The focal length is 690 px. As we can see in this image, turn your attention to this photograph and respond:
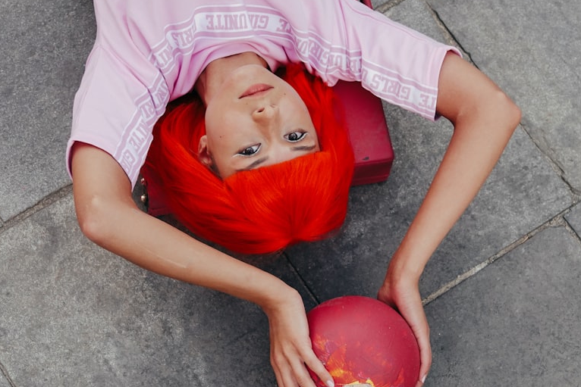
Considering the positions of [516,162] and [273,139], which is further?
[516,162]

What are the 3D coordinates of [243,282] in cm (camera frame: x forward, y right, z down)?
(204, -14, 26)

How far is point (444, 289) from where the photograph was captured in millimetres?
2648

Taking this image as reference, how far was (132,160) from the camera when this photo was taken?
210cm

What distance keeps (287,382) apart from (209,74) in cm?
104

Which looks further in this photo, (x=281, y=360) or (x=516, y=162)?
(x=516, y=162)

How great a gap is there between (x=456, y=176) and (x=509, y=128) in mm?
231

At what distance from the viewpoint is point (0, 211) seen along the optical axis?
2.65 meters

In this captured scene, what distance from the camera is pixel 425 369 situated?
2113mm

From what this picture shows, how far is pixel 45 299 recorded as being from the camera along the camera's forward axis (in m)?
2.57

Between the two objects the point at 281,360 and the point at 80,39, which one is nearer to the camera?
the point at 281,360

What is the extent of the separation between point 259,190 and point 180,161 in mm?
316

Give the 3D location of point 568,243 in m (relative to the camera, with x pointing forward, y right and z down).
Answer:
(2.70, 1.07, 0.19)

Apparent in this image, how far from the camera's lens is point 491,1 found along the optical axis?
9.63ft

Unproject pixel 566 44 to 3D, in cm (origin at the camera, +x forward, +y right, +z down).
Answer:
(289, 115, -62)

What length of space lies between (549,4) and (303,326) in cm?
183

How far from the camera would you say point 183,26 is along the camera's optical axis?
7.48ft

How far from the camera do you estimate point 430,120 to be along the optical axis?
282 cm

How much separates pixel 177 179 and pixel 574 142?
5.29 ft

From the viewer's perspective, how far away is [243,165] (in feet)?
6.79

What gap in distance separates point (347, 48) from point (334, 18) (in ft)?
0.36
